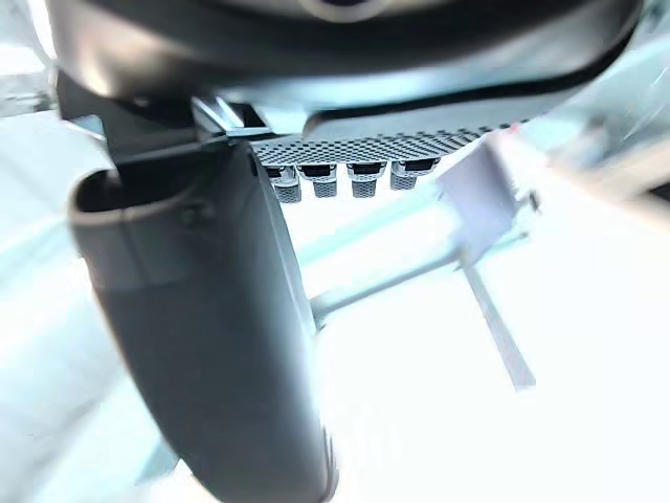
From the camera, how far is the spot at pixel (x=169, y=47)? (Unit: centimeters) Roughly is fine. About 4 centimeters.
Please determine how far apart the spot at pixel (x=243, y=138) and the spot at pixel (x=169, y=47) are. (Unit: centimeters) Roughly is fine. About 2 centimeters.
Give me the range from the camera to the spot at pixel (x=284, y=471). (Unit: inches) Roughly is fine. About 3 inches.
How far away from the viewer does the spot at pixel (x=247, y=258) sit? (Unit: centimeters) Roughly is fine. About 5 centimeters.
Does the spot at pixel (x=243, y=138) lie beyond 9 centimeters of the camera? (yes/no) No.
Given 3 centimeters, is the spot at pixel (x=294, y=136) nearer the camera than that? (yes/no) No.
